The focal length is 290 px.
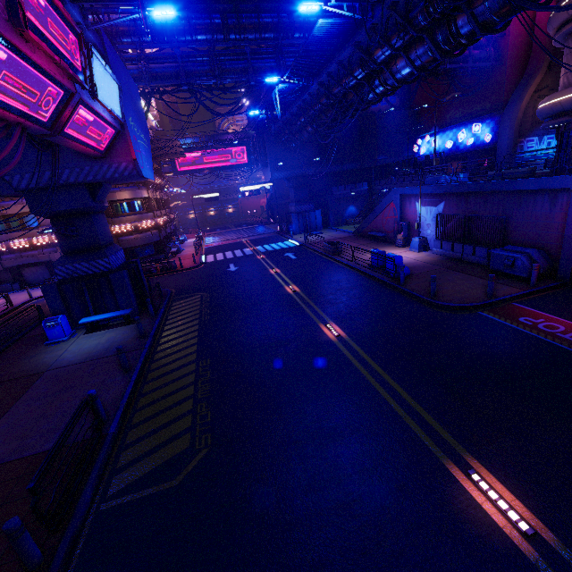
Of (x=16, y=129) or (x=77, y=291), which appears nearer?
(x=16, y=129)

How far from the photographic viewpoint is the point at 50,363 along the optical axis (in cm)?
1243

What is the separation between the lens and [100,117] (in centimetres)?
1119

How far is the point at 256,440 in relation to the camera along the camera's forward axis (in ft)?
23.9

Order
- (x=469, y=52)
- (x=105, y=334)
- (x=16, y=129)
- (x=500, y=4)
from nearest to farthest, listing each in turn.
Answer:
(x=16, y=129)
(x=500, y=4)
(x=105, y=334)
(x=469, y=52)

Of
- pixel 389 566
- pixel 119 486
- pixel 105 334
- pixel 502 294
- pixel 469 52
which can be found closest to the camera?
pixel 389 566

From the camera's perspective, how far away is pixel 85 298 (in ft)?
51.0

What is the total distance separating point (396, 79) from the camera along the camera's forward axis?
15125 millimetres

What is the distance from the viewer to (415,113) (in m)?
36.2

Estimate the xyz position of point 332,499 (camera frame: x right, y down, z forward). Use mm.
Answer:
(915, 4236, 5684)

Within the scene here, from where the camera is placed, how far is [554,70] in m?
25.4

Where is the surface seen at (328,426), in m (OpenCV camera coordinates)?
(1.10, 3.64, 7.39)

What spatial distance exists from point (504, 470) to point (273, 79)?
2205cm

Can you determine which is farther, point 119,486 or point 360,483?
point 119,486

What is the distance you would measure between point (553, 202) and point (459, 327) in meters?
8.28

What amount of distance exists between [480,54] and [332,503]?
36551 mm

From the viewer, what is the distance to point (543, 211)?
45.3ft

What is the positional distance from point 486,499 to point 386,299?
982 cm

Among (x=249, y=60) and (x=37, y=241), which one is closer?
(x=249, y=60)

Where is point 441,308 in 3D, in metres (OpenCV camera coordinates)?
(6.92, 1.02, 12.76)

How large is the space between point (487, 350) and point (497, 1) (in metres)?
11.7

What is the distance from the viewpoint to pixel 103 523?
5.84 metres

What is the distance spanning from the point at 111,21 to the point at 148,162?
714 centimetres
